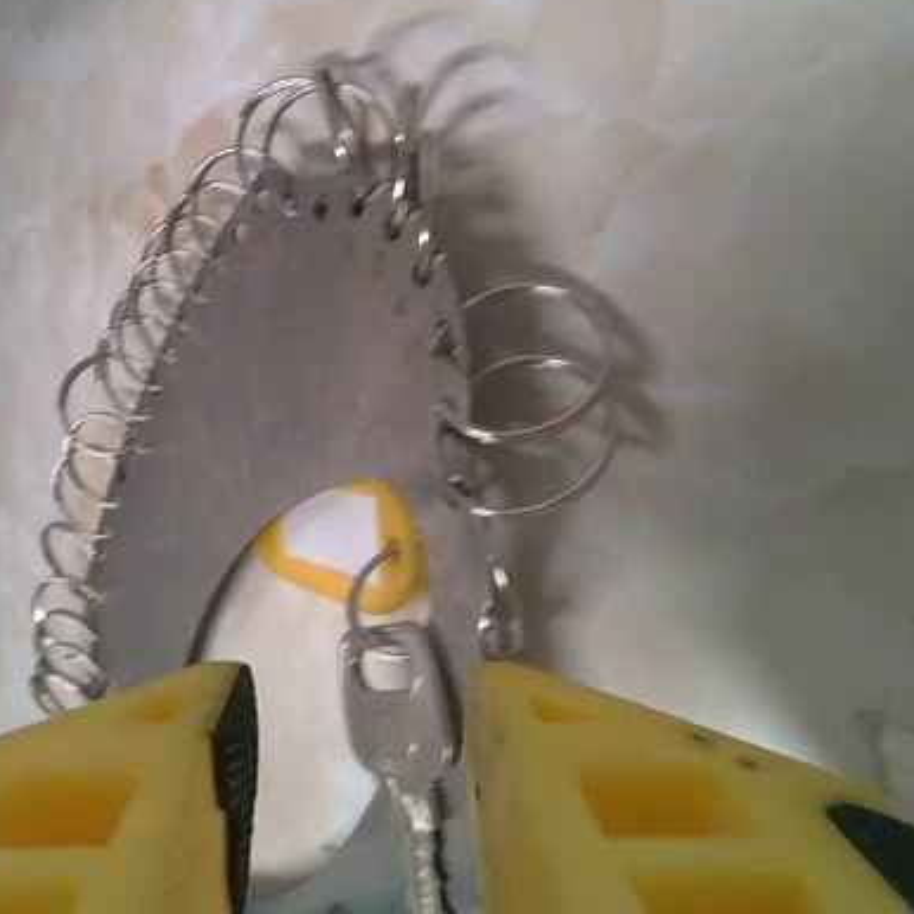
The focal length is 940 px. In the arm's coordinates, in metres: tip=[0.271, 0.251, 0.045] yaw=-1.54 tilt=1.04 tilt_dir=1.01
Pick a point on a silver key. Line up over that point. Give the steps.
Silver key: at (396, 694)
Where the gripper would land: (587, 652)
Offset right in the image ≈ -0.027 m
Offset up in the image ≈ -0.010 m
Image right, in the arm's axes = (cos(yaw), sin(yaw)) = (cos(-1.54), sin(-1.54)) = (0.031, -1.000)
Image up, in the arm's axes = (-sin(yaw), cos(yaw)) = (1.000, 0.031)
Move = offset right × image right + offset up × image up = -0.027 × (0.031, -1.000) + (-0.010) × (1.000, 0.031) = (-0.011, 0.027) m
Target = tip + move = (0.271, 0.251) + (-0.011, 0.027) = (0.260, 0.278) m
Distance to move = √((-0.011)² + 0.027²) = 0.029 m
Lined up before moving (within 0.02 m)? 0.029 ≥ 0.02, so no
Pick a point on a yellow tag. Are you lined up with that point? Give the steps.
Yellow tag: at (306, 555)
Where the gripper would land: (587, 652)
Offset right in the image ≈ -0.058 m
Offset up in the image ≈ 0.005 m
Image right, in the arm's axes = (cos(yaw), sin(yaw)) = (cos(-1.54), sin(-1.54)) = (0.031, -1.000)
Image up, in the arm's axes = (-sin(yaw), cos(yaw)) = (1.000, 0.031)
Move = offset right × image right + offset up × image up = -0.058 × (0.031, -1.000) + 0.005 × (1.000, 0.031) = (0.003, 0.058) m
Target = tip + move = (0.271, 0.251) + (0.003, 0.058) = (0.274, 0.309) m
Distance to move = √(0.003² + 0.058²) = 0.058 m
Lined up (within 0.02 m)? 0.058 ≥ 0.02, so no
